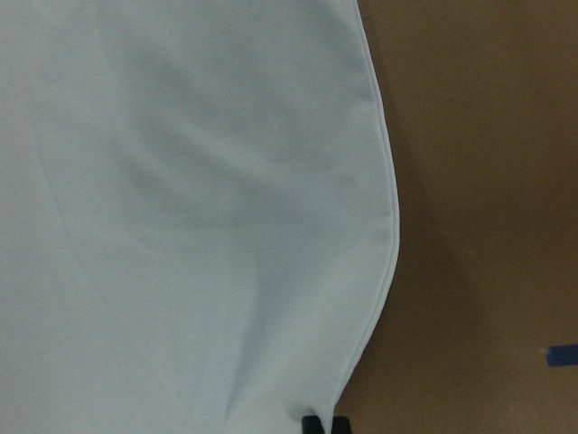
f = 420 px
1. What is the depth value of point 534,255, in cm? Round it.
20
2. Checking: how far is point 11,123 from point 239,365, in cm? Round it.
19
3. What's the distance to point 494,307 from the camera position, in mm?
207
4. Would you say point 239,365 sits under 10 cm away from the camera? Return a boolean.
False
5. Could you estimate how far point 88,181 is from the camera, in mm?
239
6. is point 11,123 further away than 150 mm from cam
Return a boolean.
True
